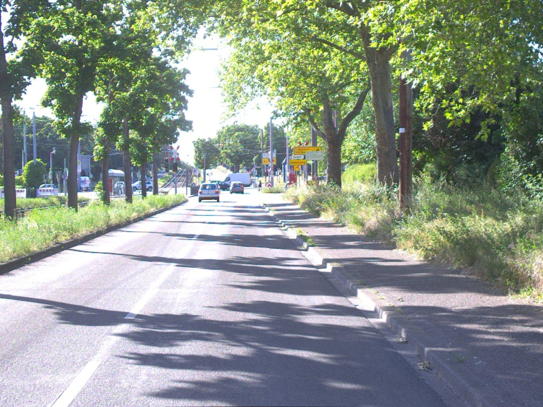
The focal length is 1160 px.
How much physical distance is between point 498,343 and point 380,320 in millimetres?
2628

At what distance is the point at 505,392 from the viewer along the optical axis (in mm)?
7949

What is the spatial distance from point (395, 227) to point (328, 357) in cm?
1556

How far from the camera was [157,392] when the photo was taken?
27.6 ft

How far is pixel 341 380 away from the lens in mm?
8959

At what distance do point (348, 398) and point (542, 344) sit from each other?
99.8 inches

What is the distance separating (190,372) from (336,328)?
10.3ft

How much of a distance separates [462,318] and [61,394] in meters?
5.05

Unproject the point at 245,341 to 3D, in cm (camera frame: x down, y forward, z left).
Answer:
(128, 1090, 24)

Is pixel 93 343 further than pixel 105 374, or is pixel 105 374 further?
pixel 93 343

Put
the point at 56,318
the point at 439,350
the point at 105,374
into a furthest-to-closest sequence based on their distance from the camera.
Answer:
the point at 56,318, the point at 439,350, the point at 105,374

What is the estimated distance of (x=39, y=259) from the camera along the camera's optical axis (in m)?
21.6

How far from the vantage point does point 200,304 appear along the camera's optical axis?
14129mm

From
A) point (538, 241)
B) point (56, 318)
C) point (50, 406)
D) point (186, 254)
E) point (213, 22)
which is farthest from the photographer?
point (213, 22)

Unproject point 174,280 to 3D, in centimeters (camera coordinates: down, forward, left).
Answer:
(115, 1737, 145)

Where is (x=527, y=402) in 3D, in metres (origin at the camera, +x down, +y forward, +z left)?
(1.29, 7.65, -1.67)

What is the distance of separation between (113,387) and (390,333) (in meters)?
3.93

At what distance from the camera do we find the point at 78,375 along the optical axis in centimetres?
904

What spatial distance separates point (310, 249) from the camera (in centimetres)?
2591

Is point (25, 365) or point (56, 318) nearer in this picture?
point (25, 365)

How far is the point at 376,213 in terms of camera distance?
105 ft

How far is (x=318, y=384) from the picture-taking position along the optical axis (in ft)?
28.6
